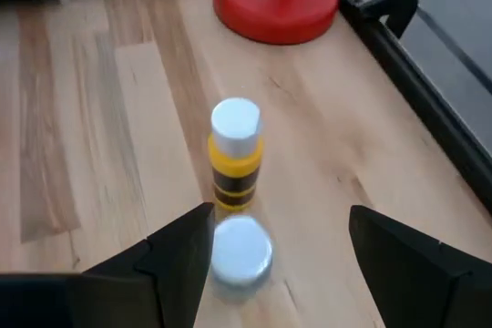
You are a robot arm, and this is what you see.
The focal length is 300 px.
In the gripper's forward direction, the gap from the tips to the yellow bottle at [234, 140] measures 5.2 cm.
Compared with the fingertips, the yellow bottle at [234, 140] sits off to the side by 2.2 cm to the left.
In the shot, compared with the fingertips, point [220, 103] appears higher.
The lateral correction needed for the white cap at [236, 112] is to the left.
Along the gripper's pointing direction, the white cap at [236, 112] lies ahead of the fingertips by 6.1 cm.
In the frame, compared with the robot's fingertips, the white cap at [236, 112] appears higher.
